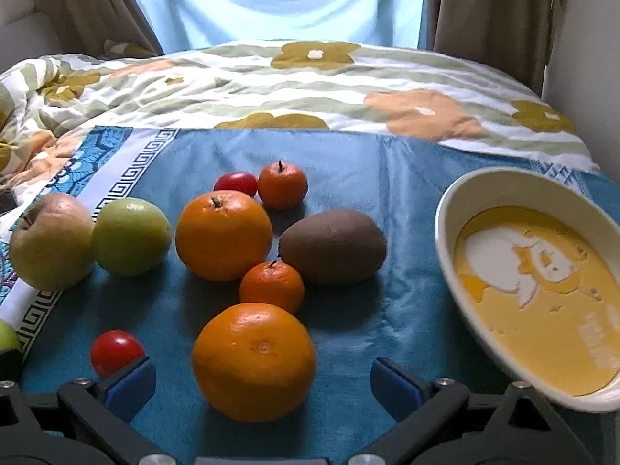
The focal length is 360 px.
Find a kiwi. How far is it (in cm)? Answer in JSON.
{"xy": [339, 246], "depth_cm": 20.3}
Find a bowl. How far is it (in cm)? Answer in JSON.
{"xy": [488, 188], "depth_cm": 23.0}
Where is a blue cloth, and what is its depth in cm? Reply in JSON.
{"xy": [190, 15], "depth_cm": 128.8}
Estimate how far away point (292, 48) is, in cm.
102.9
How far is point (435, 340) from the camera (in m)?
0.185
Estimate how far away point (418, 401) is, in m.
0.092
